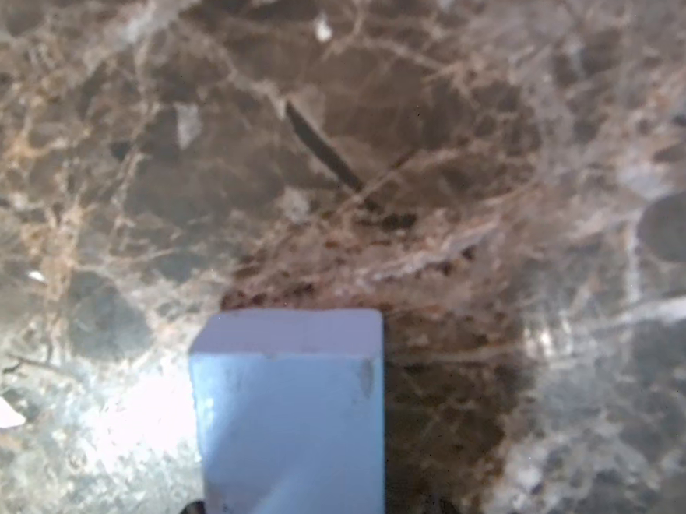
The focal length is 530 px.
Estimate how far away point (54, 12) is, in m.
0.079
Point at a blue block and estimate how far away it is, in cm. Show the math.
Location: (286, 370)
Edge pixels: (204, 495), (383, 494)
Size in the image = sqrt((383 - 204)**2 + (495 - 494)**2) = 179 px
True size ~ 2.7 cm
Distance = focal length * true size / size in the image = 530 * 2.7 / 179 = 8.0 cm
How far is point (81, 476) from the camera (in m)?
0.103
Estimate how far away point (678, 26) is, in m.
0.070
